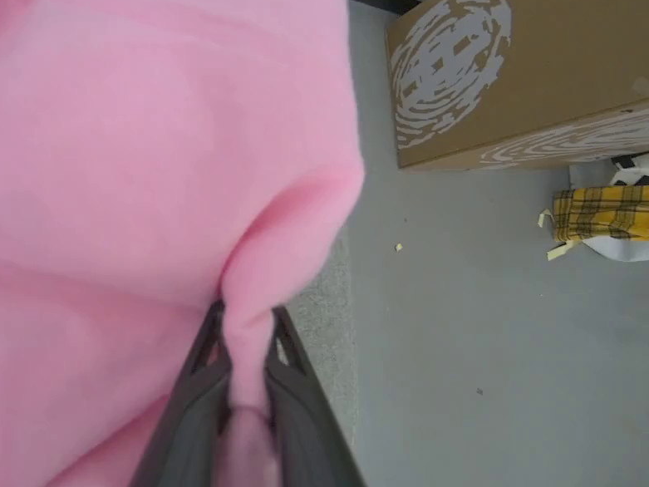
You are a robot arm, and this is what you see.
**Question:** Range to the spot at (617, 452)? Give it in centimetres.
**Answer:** 109.9 centimetres.

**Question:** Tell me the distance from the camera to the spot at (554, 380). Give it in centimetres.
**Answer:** 94.4 centimetres.

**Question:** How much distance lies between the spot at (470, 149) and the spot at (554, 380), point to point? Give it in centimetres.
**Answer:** 59.2 centimetres.

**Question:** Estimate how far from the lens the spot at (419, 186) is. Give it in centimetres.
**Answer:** 74.9 centimetres.

